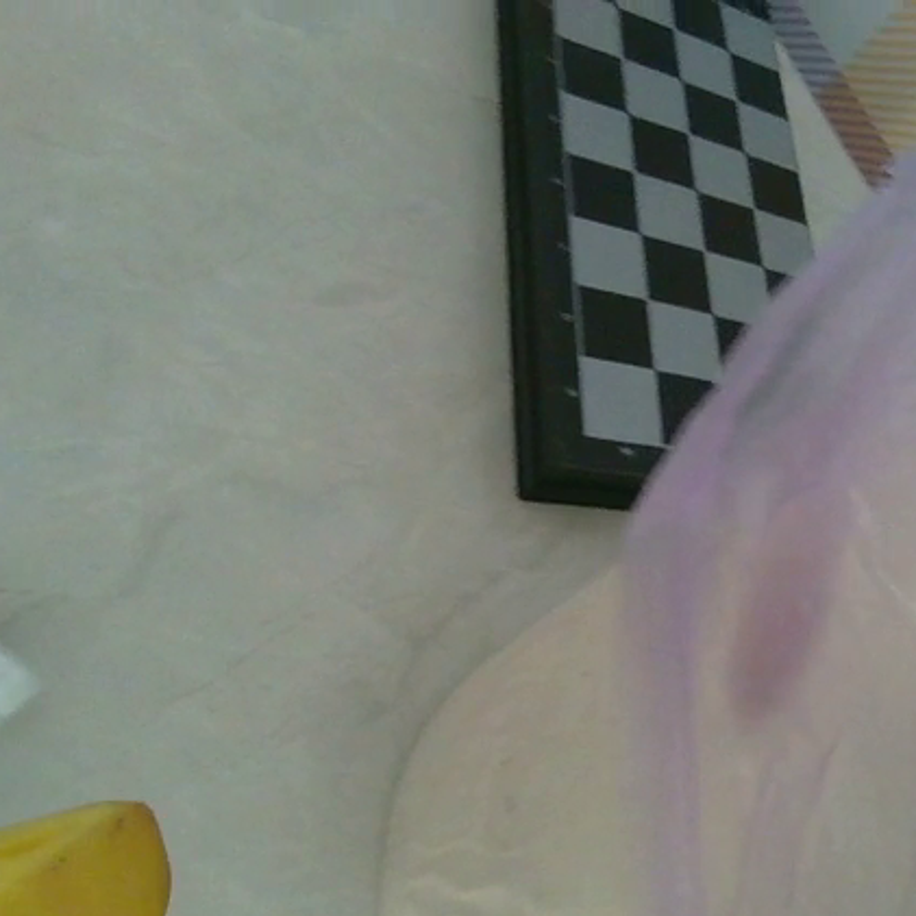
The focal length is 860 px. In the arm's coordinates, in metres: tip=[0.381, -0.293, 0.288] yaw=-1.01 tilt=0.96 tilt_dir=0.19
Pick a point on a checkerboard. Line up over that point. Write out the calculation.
Checkerboard: at (642, 240)
Spot straight below the gripper: (256, 883)
Error right in the image ≈ 0.140 m
Error up in the image ≈ 0.307 m
Image right, in the arm's axes = (cos(yaw), sin(yaw)) = (cos(-1.01), sin(-1.01)) = (0.532, -0.847)
Image up, in the arm's axes = (-sin(yaw), cos(yaw)) = (0.847, 0.532)
Move = error right × image right + error up × image up = 0.140 × (0.532, -0.847) + 0.307 × (0.847, 0.532) = (0.335, 0.045) m
Goal = tip + move = (0.381, -0.293) + (0.335, 0.045) = (0.716, -0.248) m
Distance to move = √(0.335² + 0.045²) = 0.338 m
Already lined up (within 0.02 m)? 0.338 ≥ 0.02, so no
